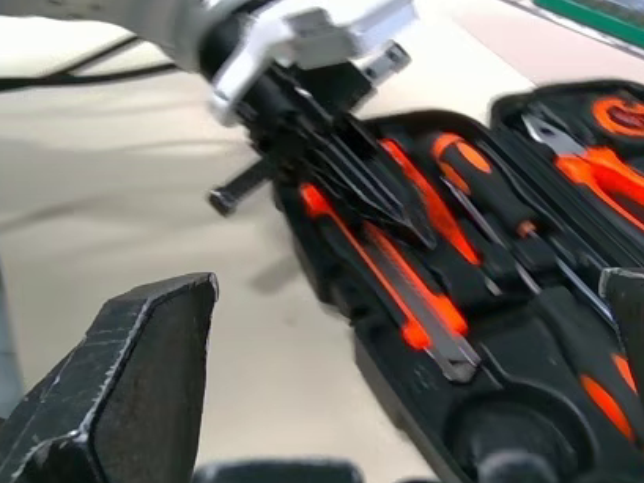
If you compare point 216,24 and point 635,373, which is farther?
point 216,24

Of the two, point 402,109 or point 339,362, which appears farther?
point 402,109

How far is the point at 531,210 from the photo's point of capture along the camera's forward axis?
1.052 feet

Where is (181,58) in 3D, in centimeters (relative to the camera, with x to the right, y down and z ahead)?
(-6.5, -8.5, 30.0)

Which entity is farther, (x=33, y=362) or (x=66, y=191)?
(x=66, y=191)

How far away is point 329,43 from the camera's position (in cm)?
24.7

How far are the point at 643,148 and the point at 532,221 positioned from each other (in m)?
0.110

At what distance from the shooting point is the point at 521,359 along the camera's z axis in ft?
0.842

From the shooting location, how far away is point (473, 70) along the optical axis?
0.483 m

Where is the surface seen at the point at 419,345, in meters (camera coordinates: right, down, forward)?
(0.042, 0.044, 0.260)

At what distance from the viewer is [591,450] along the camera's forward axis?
0.225m

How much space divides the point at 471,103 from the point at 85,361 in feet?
1.359

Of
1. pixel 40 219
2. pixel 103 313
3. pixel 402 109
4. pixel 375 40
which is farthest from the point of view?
pixel 402 109

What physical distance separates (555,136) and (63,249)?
0.288 meters

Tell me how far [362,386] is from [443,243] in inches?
3.23

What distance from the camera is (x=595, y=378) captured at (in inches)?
9.63

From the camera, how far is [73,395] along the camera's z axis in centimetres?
6.3

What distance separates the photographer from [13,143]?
388 mm

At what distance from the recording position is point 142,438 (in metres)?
0.069

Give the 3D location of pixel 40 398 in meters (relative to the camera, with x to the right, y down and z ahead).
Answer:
(-0.028, 0.016, 0.064)

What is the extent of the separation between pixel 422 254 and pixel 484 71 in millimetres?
246

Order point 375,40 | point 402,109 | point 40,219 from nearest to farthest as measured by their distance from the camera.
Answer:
point 375,40 < point 40,219 < point 402,109

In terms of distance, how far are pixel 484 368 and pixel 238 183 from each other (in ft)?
0.470
